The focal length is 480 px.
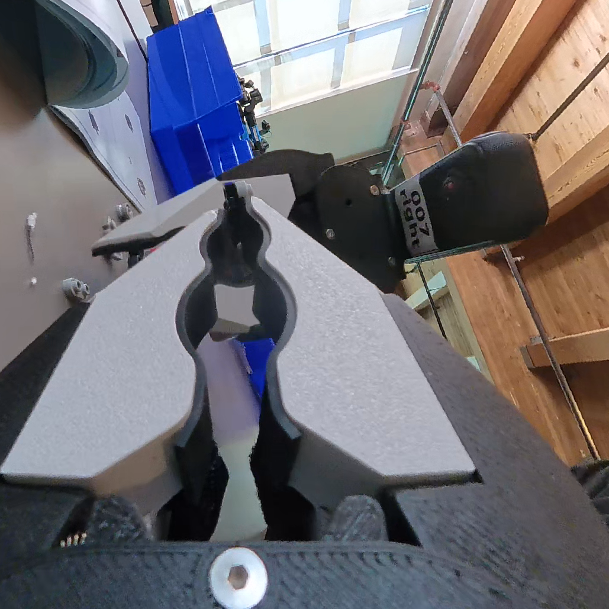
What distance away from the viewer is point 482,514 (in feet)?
0.22

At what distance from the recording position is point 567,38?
145.87 inches

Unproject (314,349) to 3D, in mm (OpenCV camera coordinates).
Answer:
(0, 7, 86)

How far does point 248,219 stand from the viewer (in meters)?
0.12

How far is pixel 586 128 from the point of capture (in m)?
3.86

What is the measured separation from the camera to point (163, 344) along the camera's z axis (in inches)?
3.27

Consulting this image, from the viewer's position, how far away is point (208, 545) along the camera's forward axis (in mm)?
55

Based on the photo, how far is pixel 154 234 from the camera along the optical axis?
19.3 centimetres

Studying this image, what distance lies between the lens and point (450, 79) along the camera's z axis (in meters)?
4.83

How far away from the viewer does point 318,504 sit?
8.4cm
